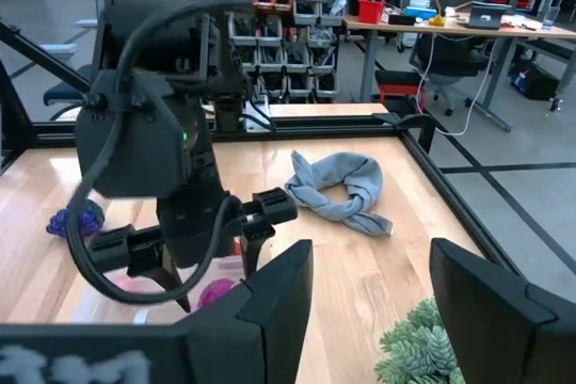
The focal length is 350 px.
(1) Operator question: how far should I jog the arm left/right and up/down to center on the green plant?
(A) 4.7 cm to the right, 14.1 cm up (B) 4.7 cm to the left, 14.1 cm down (C) 4.7 cm to the right, 14.1 cm down (D) 4.7 cm to the left, 14.1 cm up
Solution: C
(2) How far forward until the jaws are level with the green plant?
(A) 17.9 cm (B) 9.0 cm (C) 12.7 cm (D) 6.3 cm
Solution: B
